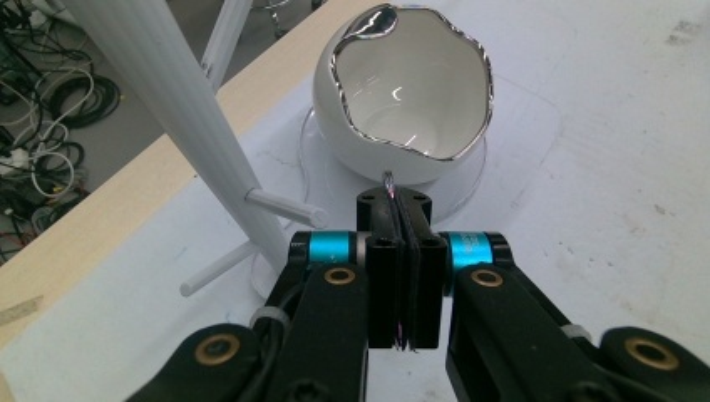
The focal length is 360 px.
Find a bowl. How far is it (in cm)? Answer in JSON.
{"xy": [402, 81], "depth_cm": 30.2}
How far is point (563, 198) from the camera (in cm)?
31.2
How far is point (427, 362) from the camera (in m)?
0.255
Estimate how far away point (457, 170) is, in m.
0.309
